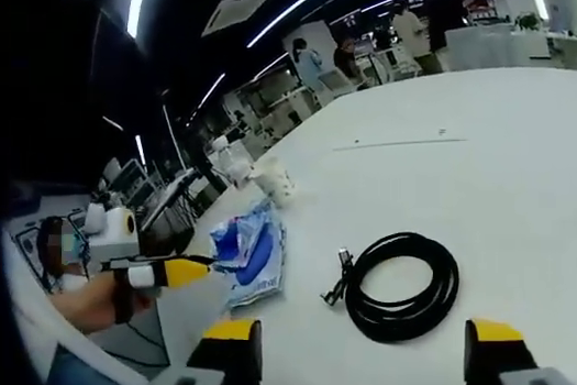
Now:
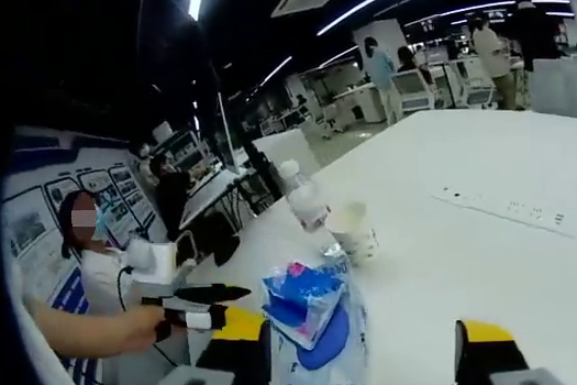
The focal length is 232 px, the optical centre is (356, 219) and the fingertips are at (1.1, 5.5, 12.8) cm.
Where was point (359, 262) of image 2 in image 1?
[281, 202]
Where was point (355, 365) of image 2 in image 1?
[275, 265]
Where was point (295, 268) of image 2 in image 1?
[233, 220]
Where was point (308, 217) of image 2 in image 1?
[237, 175]
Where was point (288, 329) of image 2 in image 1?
[229, 262]
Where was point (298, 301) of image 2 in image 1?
[233, 235]
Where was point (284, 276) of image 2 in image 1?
[226, 229]
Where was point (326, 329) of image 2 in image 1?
[255, 250]
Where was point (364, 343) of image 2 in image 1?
[283, 249]
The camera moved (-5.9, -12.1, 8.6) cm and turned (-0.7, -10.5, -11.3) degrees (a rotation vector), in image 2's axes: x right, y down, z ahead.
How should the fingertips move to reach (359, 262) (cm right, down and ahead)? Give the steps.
Same point in image 1: (281, 202)
Lens distortion: small
Corrected for the turn = (281, 202) rotated by (0.7, 10.5, 11.3) degrees = (330, 190)
Disparity in y = 190 − 262 = -72 px
Pixels from centre = 190 − 219 = -29 px
Depth = (focal length × move down − pixels from centre × move ahead) / disparity = (232 × (-12.1) − (-29) × 8.6) / (-72) = (-2807.2 − (-249.4)) / (-72) = -2557.8 / (-72) = 35.5 cm
Right of the camera = (x − centre x) × depth / focal length = (359 − 356) × 35.5 / 232 = 0.5 cm
Down from the camera = (y − centre y) × depth / focal length = (262 − 219) × 35.5 / 232 = 6.6 cm
Offset = (right, down, depth) − fingertips = (0.5, 6.6, 35.5) − (1.1, 5.5, 12.8) = (-0.6, 1.1, 22.7) cm
Would the fingertips close on that exact spot? no
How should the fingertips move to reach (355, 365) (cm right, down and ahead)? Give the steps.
Same point in image 1: (275, 265)
Lens distortion: too large to triangulate
Depth ≈ 21.9 cm
Right of the camera ≈ -0.1 cm
Down from the camera ≈ 16.1 cm
Offset = (right, down, depth) − fingertips = (-0.1, 16.1, 21.9) − (1.1, 5.5, 12.8) = (-1.2, 10.6, 9.1) cm
Would the fingertips close on that exact spot? no
